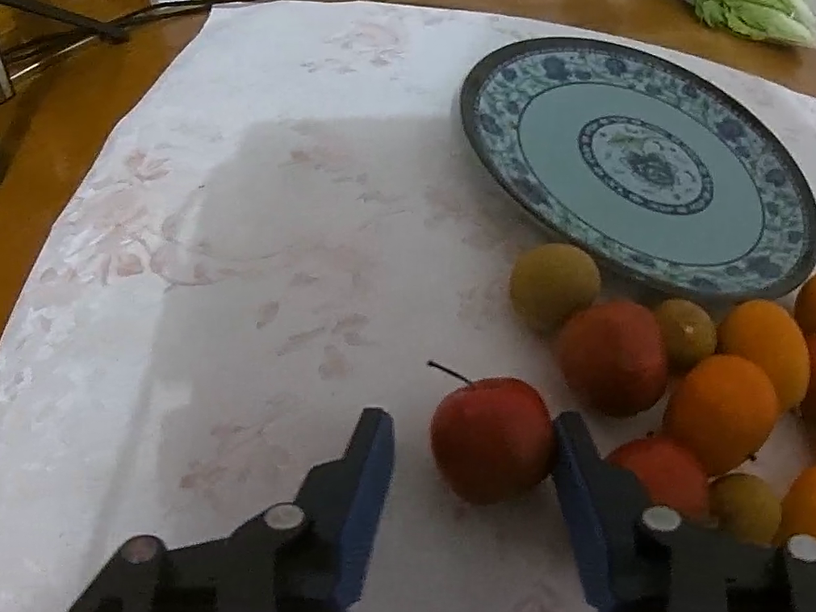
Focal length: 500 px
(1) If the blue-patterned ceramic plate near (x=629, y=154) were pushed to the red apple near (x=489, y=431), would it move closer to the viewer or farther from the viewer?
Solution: closer
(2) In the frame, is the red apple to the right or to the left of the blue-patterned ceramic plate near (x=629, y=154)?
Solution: left
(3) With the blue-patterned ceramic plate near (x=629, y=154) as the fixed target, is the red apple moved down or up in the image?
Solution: up
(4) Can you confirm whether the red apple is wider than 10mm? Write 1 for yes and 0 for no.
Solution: 1
